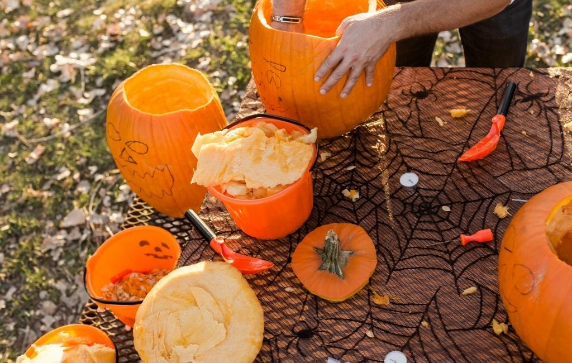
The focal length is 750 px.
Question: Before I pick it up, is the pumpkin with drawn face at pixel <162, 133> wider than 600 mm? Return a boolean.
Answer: False

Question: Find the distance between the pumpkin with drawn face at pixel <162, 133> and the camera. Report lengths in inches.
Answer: 58.2 in.

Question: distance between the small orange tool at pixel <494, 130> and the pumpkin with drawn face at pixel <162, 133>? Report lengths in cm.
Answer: 63.1 cm.

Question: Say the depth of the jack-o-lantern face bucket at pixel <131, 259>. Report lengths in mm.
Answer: 1507 mm.

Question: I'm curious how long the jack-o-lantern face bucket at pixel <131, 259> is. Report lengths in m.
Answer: 0.196 m.

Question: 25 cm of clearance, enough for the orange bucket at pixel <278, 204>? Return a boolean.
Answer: True

